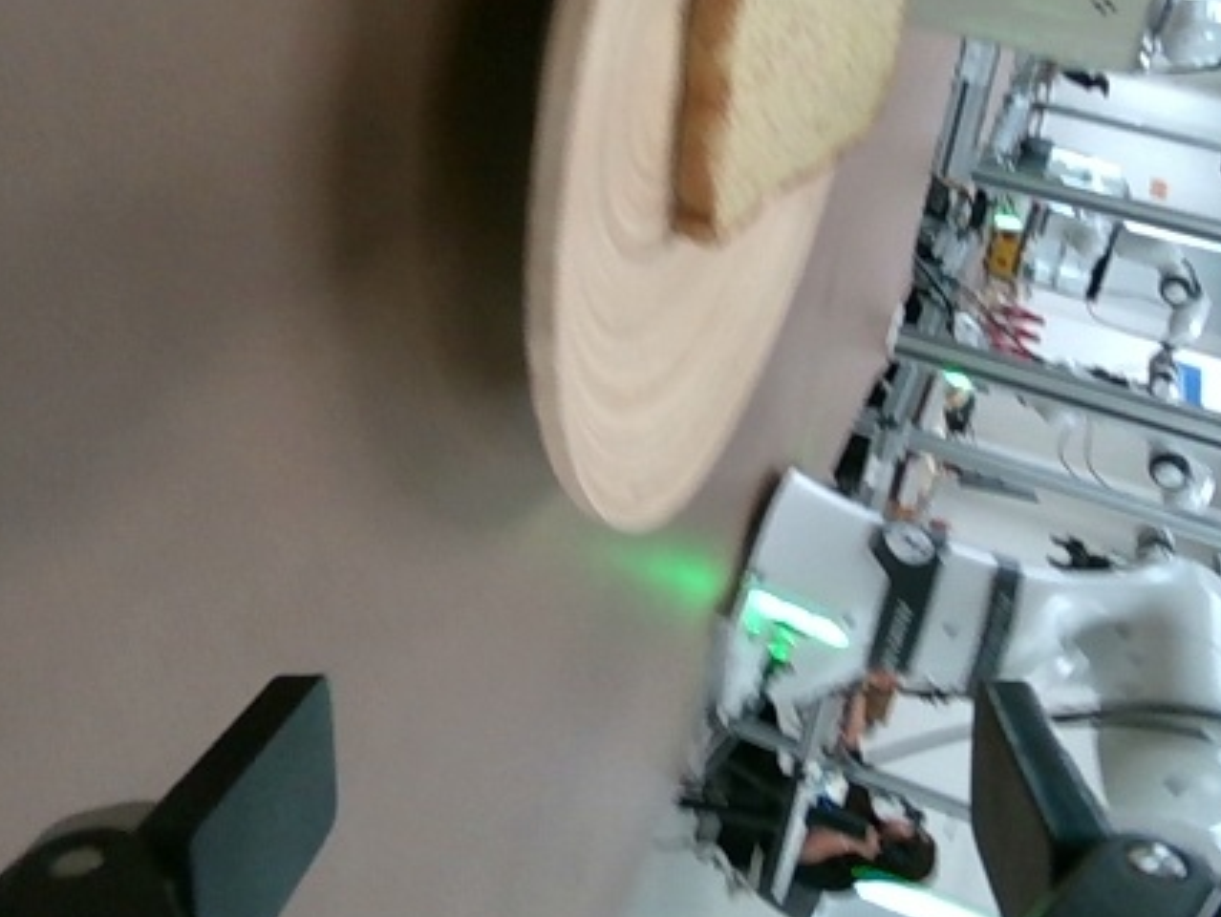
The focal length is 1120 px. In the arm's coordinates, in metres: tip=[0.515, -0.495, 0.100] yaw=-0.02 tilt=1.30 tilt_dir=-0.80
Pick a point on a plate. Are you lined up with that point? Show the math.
Plate: at (629, 230)
Where the gripper would land, going straight down: (74, 527)
Offset right in the image: about 0.185 m
Offset up in the image: about -0.085 m (as if seen from straight overhead; perspective puts the point's pixel above the landing spot)
Image right, in the arm's axes = (cos(yaw), sin(yaw)) = (cos(-0.02), sin(-0.02)) = (1.000, -0.020)
Image up, in the arm's axes = (-sin(yaw), cos(yaw)) = (0.020, 1.000)
Move = offset right * image right + offset up * image up = 0.185 * (1.000, -0.020) + (-0.085) * (0.020, 1.000) = (0.183, -0.089) m
Goal = tip + move = (0.515, -0.495) + (0.183, -0.089) = (0.698, -0.584) m
Distance to move = sqrt(0.183^2 + (-0.089)^2) = 0.203 m
Lined up (within 0.02 m)? 0.203 >= 0.02, so no
